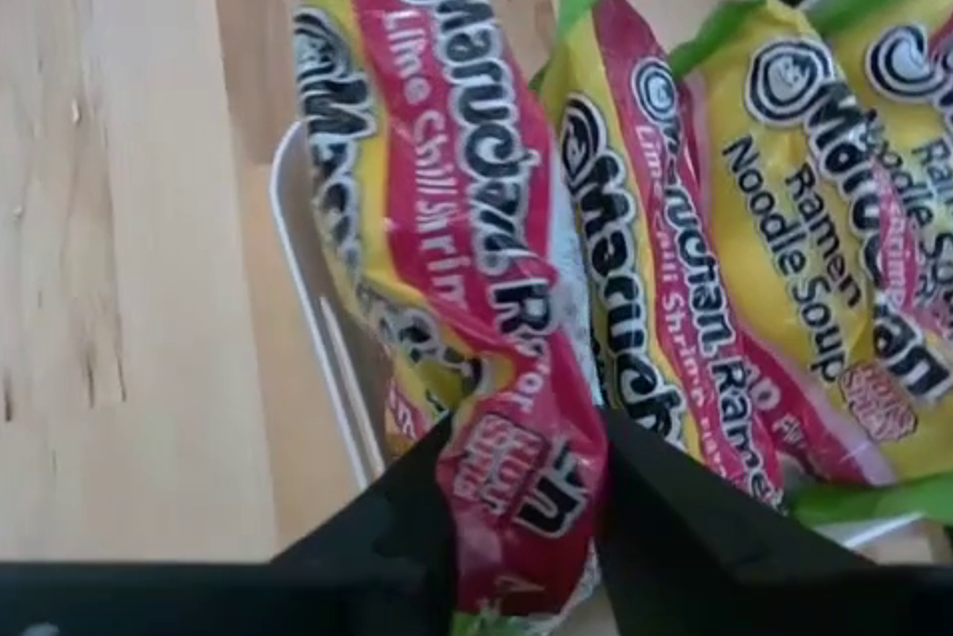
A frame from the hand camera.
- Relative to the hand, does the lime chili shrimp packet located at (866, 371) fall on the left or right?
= right
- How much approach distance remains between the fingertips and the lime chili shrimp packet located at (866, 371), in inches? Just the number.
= 1.4
